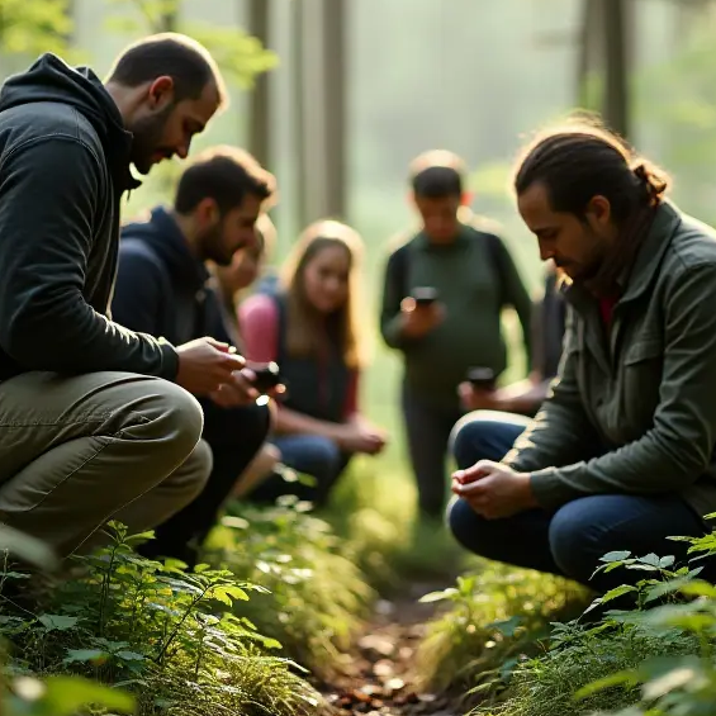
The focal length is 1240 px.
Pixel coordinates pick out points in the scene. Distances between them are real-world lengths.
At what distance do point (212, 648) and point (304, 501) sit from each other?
3.12 meters

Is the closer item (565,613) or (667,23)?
(565,613)

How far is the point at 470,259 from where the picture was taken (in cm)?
759

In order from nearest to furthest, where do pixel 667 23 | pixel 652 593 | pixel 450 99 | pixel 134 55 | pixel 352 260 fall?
pixel 652 593, pixel 134 55, pixel 352 260, pixel 667 23, pixel 450 99

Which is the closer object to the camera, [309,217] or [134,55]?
[134,55]

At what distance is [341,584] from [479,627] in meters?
1.31

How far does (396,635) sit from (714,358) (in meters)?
2.33

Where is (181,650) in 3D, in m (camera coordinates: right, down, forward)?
(-0.50, 0.83, 3.53)

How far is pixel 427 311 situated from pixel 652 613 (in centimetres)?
463

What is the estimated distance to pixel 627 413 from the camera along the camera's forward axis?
4.14m

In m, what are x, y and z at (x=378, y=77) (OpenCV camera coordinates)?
(0.85, -11.69, 51.54)

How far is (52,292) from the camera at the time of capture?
11.6 ft

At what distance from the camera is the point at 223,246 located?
5221 mm

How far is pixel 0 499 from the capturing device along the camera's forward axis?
12.4ft

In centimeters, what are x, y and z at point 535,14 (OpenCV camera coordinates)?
(724, -1401, 5011)

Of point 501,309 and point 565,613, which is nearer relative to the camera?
point 565,613

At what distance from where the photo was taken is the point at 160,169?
9.01m

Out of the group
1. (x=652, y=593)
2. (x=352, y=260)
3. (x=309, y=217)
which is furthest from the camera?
(x=309, y=217)

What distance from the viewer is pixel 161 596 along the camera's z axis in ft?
11.9

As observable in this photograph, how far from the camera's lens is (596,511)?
3.99 m

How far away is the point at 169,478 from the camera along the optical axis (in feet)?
13.7

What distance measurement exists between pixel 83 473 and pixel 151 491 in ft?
1.50

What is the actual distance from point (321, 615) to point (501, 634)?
0.82 meters
